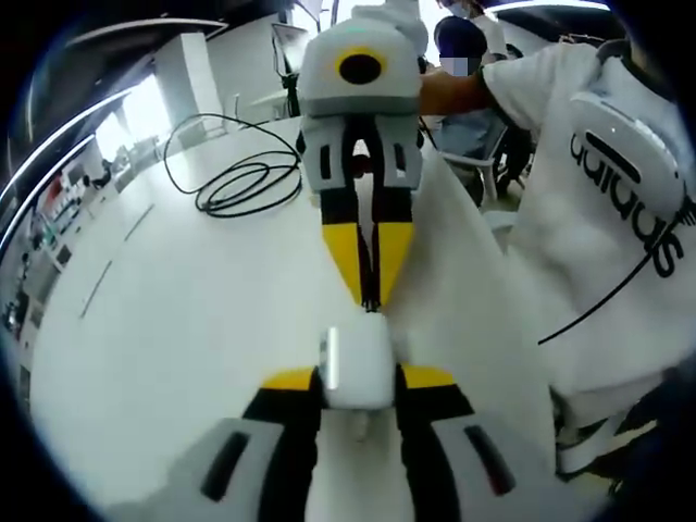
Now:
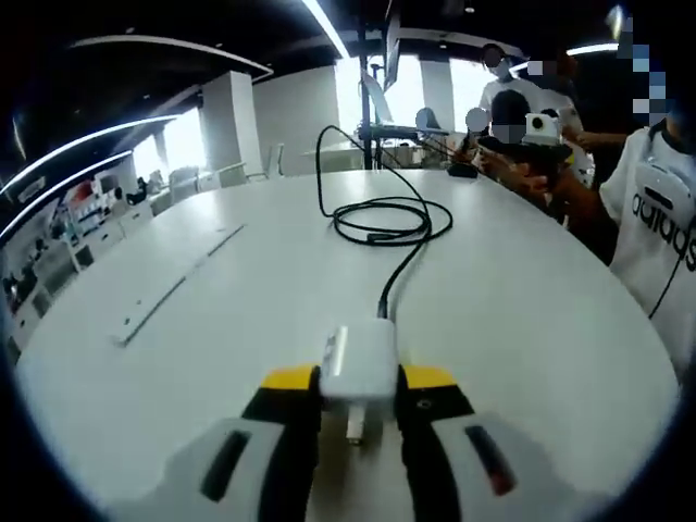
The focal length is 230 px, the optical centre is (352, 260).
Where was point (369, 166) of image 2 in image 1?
[296, 113]
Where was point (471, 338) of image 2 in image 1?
[223, 288]
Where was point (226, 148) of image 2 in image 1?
[185, 109]
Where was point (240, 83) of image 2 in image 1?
[193, 43]
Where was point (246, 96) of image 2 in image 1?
[200, 54]
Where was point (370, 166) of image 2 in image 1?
[297, 113]
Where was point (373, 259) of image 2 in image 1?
[209, 222]
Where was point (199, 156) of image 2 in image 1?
[160, 121]
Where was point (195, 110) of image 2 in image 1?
[151, 79]
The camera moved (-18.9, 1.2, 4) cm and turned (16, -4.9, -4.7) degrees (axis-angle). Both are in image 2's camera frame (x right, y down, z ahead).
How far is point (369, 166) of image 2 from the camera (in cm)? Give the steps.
Same point in image 1: (296, 113)
Lens distortion: too large to triangulate
Depth by eye ≈ 92.4 cm
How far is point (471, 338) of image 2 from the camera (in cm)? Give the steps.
Same point in image 1: (223, 288)
Lens distortion: too large to triangulate
Depth by eye ≈ 14.0 cm
